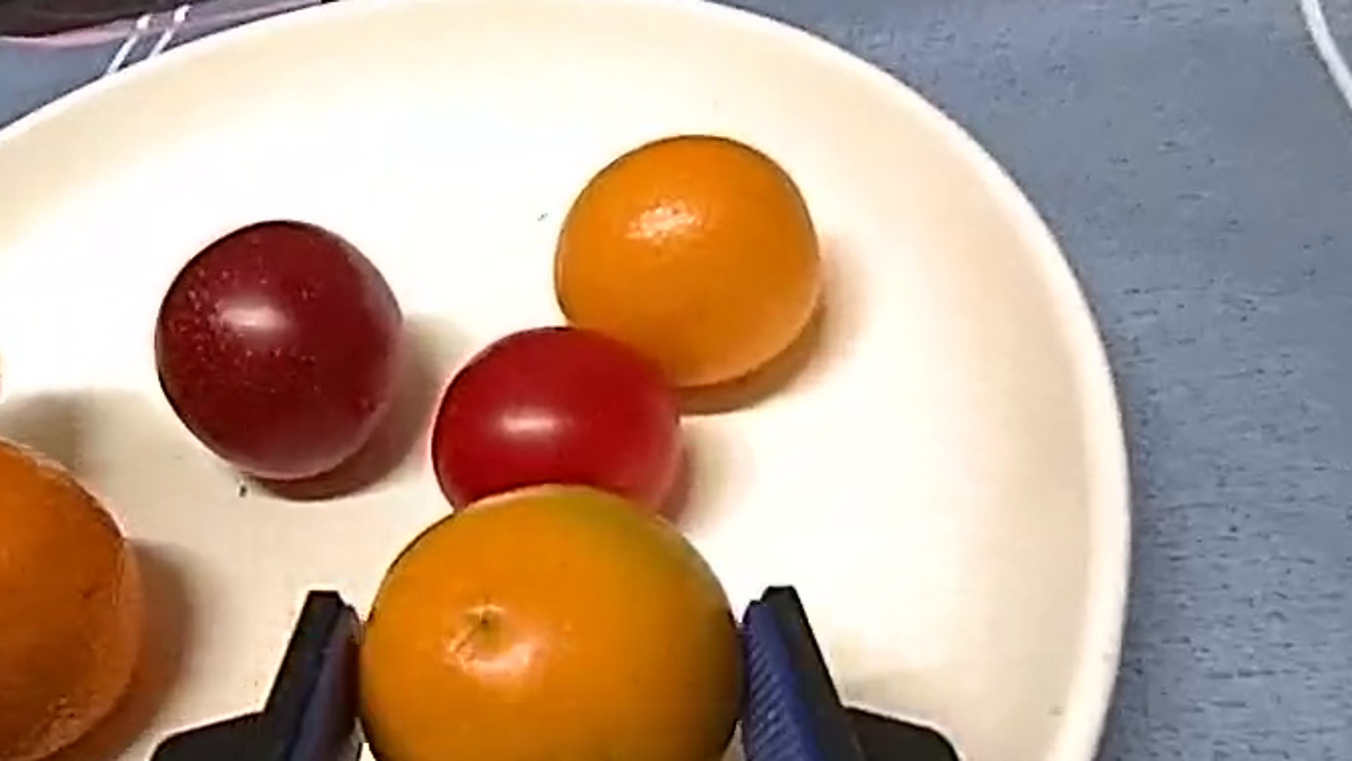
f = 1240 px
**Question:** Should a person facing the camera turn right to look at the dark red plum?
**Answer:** yes

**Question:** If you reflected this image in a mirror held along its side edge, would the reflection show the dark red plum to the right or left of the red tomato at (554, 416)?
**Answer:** right

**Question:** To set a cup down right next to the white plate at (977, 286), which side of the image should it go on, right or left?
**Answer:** right

